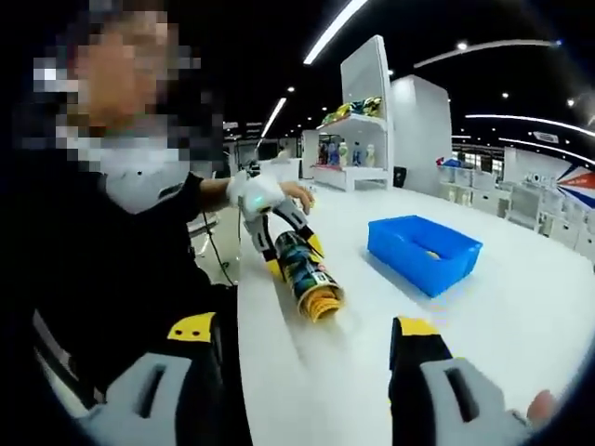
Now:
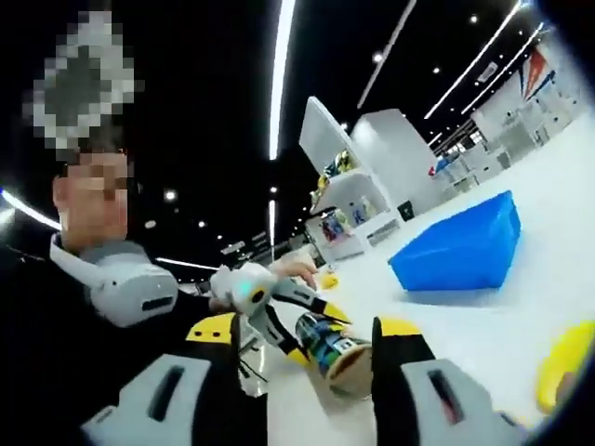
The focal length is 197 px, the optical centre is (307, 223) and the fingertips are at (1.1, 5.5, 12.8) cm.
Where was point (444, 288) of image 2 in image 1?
[397, 271]
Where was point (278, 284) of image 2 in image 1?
[282, 202]
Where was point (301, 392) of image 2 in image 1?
[267, 297]
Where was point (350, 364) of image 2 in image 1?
[322, 296]
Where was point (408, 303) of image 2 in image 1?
[367, 263]
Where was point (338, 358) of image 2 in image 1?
[313, 286]
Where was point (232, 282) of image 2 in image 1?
[247, 189]
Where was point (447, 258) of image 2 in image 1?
[412, 256]
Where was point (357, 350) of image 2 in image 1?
[329, 285]
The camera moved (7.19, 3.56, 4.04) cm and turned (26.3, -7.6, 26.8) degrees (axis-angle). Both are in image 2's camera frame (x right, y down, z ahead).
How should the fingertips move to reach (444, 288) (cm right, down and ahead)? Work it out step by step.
In image 1: (397, 271)
Lens distortion: too large to triangulate
Depth ≈ 24.0 cm
Right of the camera ≈ 21.4 cm
Down from the camera ≈ 10.1 cm
Offset = (right, down, depth) - fingertips = (21.4, 10.1, 24.0) - (1.1, 5.5, 12.8) = (20.3, 4.6, 11.2) cm
Between the fingers? no
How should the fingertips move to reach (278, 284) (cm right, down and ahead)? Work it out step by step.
In image 1: (282, 202)
Lens distortion: small
Corrected for the turn = (282, 202) rotated by (-26.3, 7.6, -26.8) degrees = (322, 300)
Parallax in x = 322 - 278 = 44 px
Pixels from centre = 322 - 307 = 15 px
Depth = (focal length × move right - pixels from centre × move ahead) / parallax = (197 × 7.19 - 15 × 4.04) / 44 = (1416.43 - 60.6) / 44 = 1355.83 / 44 = 30.8 cm
Right of the camera ≈ -4.8 cm
Down from the camera ≈ 10.0 cm
Offset = (right, down, depth) - fingertips = (-4.8, 10.0, 30.8) - (1.1, 5.5, 12.8) = (-5.9, 4.5, 18.0) cm
Between the fingers? no
